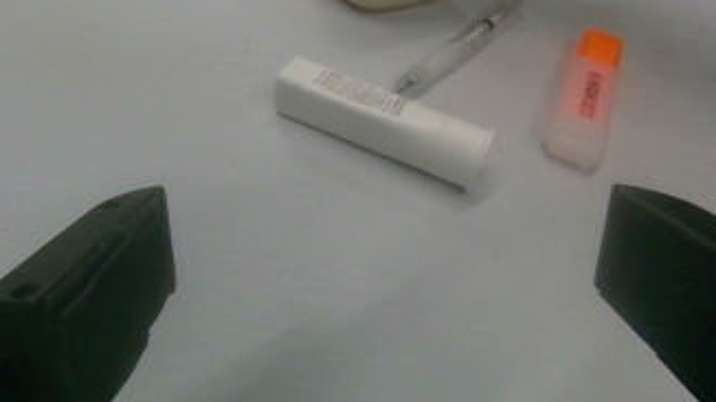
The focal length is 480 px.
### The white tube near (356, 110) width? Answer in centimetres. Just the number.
2.4

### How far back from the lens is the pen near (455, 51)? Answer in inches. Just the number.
10.2

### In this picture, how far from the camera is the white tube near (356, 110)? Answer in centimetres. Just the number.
18.7

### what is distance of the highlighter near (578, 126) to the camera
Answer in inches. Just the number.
8.3

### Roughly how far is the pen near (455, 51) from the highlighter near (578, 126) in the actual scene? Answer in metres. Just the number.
0.080

